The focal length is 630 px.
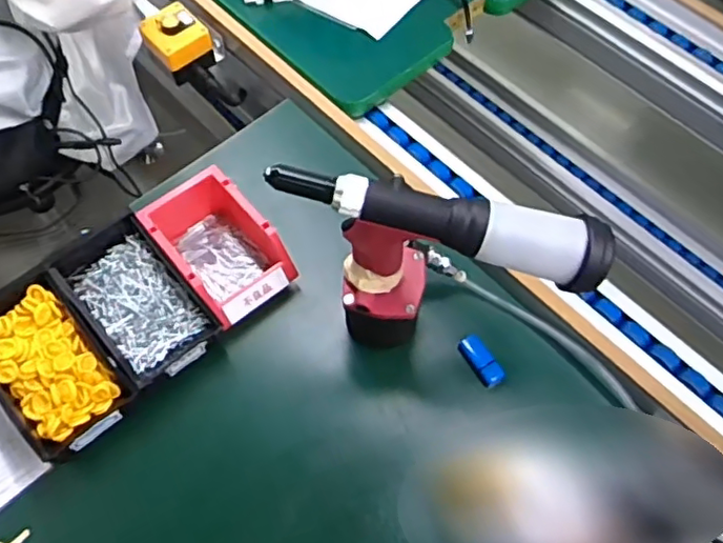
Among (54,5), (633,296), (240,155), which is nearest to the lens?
(54,5)

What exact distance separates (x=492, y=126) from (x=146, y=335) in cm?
89.1

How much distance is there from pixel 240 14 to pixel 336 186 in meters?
0.520

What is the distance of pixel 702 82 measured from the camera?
89.3 cm

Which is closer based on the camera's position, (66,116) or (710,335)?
(66,116)

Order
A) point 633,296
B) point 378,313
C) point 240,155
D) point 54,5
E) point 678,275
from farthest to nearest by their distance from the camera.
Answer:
point 633,296 > point 678,275 > point 240,155 > point 54,5 > point 378,313

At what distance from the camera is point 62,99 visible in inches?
35.09

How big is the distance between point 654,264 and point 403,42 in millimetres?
640

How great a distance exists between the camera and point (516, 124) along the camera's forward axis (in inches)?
50.83

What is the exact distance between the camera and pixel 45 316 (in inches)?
25.62

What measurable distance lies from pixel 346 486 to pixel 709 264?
2.776 feet

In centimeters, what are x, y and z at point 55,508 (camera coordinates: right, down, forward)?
(-30.1, 23.3, 62.0)

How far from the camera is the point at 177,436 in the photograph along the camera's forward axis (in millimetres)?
664

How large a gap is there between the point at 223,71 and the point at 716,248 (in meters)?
0.989

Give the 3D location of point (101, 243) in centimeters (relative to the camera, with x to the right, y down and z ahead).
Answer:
(-29.1, -3.1, 70.5)

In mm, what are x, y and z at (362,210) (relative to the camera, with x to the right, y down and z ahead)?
(0, -48, 504)

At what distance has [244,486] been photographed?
649 mm

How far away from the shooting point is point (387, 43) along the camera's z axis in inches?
37.57

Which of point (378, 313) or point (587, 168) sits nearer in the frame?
point (378, 313)

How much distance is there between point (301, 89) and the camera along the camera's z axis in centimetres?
84.4

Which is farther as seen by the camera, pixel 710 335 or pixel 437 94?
pixel 437 94

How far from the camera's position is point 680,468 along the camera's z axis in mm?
633

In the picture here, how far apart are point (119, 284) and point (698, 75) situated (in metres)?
0.824
